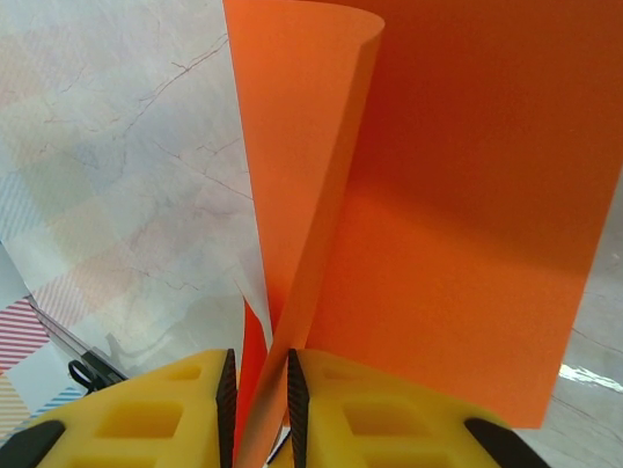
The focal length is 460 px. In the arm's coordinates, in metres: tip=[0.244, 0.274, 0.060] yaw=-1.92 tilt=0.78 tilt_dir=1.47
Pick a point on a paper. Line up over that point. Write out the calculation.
Paper: at (461, 239)
Going straight down, the gripper lands at: (381, 256)
Gap right in the picture ~ 0.017 m
Gap up in the picture ~ 0.015 m
Picture right, in the arm's axes = (cos(yaw), sin(yaw)) = (cos(-1.92), sin(-1.92)) = (-0.342, -0.940)
Picture up, in the arm's axes = (-sin(yaw), cos(yaw)) = (0.940, -0.342)
Move = gap right * picture right + gap up * picture up = 0.017 * (-0.342, -0.940) + 0.015 * (0.940, -0.342) = (0.008, -0.021) m
Target = tip + move = (0.244, 0.274) + (0.008, -0.021) = (0.252, 0.253) m
Distance to move = sqrt(0.008**2 + (-0.021)**2) = 0.022 m
Lined up before moving (within 0.02 m)? 0.022 >= 0.02, so no
